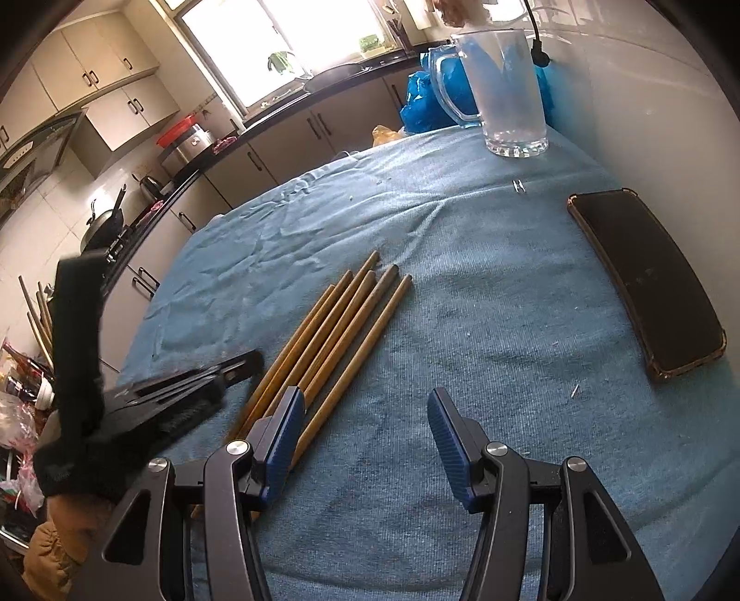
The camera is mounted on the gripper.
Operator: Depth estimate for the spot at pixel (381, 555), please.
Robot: 10.5 cm
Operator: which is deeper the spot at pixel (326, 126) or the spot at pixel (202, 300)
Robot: The spot at pixel (326, 126)
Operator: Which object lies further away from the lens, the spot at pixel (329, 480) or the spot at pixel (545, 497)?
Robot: The spot at pixel (329, 480)
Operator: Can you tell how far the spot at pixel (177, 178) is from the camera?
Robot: 125.0 cm
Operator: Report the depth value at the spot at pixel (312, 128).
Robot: 110.9 cm
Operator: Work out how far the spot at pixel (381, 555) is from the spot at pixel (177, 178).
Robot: 185.2 cm
